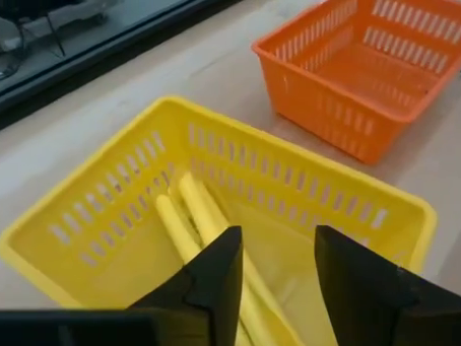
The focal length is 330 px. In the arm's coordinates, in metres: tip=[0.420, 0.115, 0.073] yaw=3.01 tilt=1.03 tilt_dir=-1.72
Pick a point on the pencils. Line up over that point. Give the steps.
Pencils: pixel (209, 215)
Where the gripper would land: (268, 307)
Error right in the image ≈ -0.031 m
Error up in the image ≈ 0.047 m
Image right, in the arm's axes = (cos(yaw), sin(yaw)) = (cos(3.01), sin(3.01)) = (-0.991, 0.131)
Image up, in the arm's axes = (-sin(yaw), cos(yaw)) = (-0.131, -0.991)
Move = error right · image right + error up · image up = -0.031 · (-0.991, 0.131) + 0.047 · (-0.131, -0.991) = (0.025, -0.051) m
Goal = tip + move = (0.420, 0.115) + (0.025, -0.051) = (0.445, 0.064) m
Length of the move = √(0.025² + (-0.051)²) = 0.057 m
Already lined up (within 0.02 m)? 0.057 ≥ 0.02, so no
